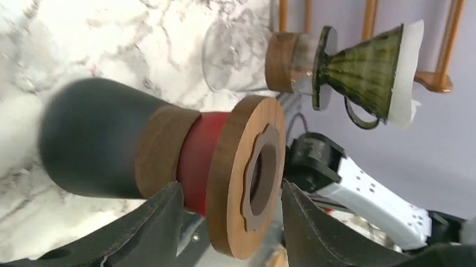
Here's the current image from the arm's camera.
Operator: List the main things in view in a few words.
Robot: Wooden ring, red and black objects, green dripper, clear glass, black gripper
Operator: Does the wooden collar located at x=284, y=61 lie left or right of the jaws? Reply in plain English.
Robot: Compared with the jaws, the wooden collar located at x=284, y=61 is off to the right.
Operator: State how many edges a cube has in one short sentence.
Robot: A cube has twelve edges.
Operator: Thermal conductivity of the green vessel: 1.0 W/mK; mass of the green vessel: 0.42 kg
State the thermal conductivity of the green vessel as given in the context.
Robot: 1.0 W/mK
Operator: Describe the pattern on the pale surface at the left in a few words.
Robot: White with grey marbling
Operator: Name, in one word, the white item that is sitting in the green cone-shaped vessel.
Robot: Filter
